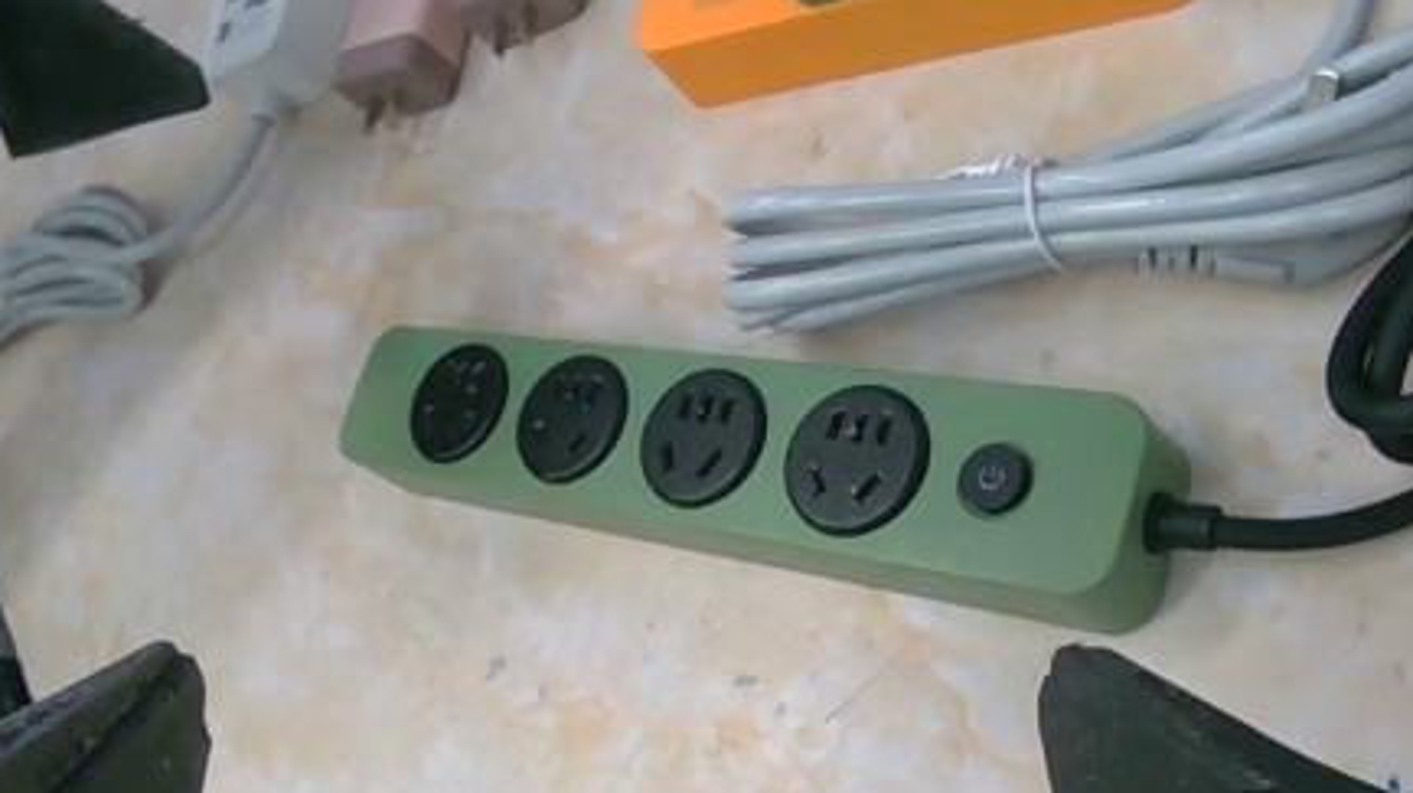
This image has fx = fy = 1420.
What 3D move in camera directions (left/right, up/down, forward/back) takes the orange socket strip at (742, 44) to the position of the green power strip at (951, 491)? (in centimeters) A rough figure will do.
4 centimeters to the right, then 13 centimeters down, then 9 centimeters back

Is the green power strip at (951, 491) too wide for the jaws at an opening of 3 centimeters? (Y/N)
Y

